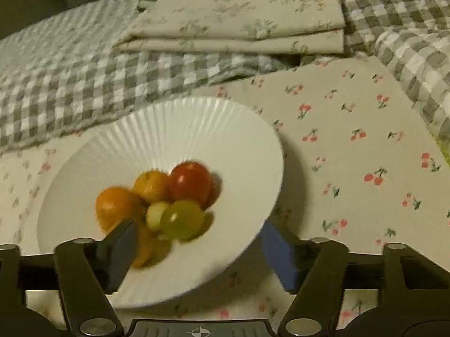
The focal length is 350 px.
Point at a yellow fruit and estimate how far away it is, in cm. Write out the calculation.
Position in the image: (152, 185)
Endpoints: (133, 187), (168, 185)
Size in pixels = sqrt((168 - 133)^2 + (187 - 185)^2) = 35 px
Real size: about 3.0 cm
Depth = focal length * real size / size in pixels = 350 * 3.0 / 35 = 30.0 cm
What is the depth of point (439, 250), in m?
0.171
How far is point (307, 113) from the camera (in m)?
0.316
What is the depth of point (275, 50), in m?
0.380
